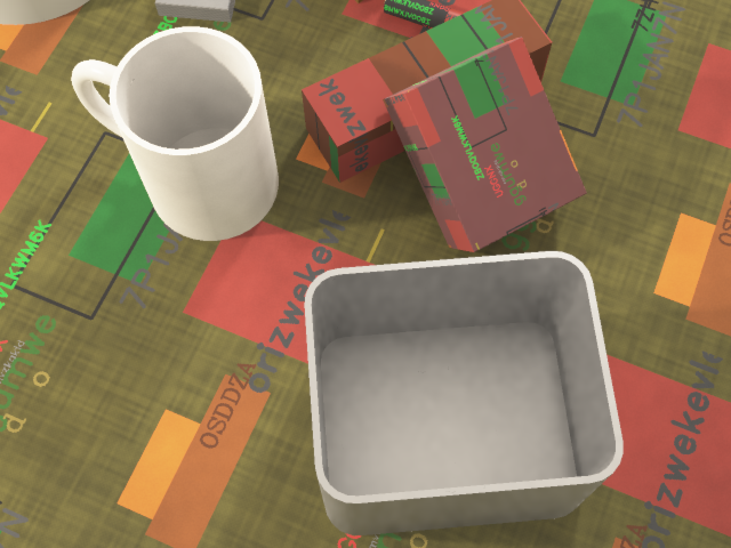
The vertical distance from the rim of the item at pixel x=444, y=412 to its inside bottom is 81 mm.
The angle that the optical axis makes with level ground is 67 deg.
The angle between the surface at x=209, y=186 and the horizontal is 90 deg.
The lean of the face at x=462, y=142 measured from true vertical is 58 deg.
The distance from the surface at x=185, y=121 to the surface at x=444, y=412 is 209 mm.
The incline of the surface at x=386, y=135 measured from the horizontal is 90 deg.
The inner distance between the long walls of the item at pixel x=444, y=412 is 95 mm.
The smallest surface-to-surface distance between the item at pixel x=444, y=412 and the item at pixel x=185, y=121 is 75 mm.
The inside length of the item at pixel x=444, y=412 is 118 mm.
